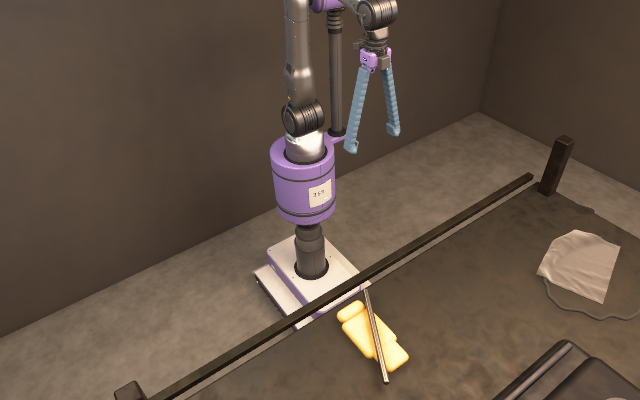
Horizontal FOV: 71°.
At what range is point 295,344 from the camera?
1544 mm

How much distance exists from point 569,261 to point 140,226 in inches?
89.02

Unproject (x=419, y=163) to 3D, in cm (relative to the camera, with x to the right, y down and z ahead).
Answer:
(80.2, -29.4, 362.0)

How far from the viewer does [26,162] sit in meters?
2.13

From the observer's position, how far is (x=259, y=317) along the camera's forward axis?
8.472 ft

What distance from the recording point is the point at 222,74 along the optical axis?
248.2 cm

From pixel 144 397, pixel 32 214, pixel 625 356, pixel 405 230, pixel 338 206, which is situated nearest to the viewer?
pixel 144 397

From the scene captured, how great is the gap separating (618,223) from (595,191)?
33.5 cm

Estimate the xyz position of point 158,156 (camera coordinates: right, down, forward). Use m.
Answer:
(-0.906, -0.244, 2.520)

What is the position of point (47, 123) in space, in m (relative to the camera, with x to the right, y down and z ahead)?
(-1.273, -0.357, 2.098)

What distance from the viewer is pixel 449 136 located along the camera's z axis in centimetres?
389.4

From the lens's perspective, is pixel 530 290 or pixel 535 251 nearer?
pixel 530 290

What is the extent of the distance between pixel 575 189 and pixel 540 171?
0.28 metres

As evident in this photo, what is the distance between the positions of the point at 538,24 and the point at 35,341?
3.96 metres

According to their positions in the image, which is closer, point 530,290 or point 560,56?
point 530,290

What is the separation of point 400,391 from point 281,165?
3.291 feet

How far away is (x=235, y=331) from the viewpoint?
8.265 feet

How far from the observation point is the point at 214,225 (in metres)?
3.04

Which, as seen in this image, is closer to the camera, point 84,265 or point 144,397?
point 144,397

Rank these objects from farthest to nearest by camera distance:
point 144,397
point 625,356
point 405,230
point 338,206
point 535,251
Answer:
point 338,206
point 405,230
point 535,251
point 625,356
point 144,397

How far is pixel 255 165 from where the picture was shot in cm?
296.6

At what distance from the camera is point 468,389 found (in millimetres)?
1401

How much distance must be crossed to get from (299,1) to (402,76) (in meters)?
1.95
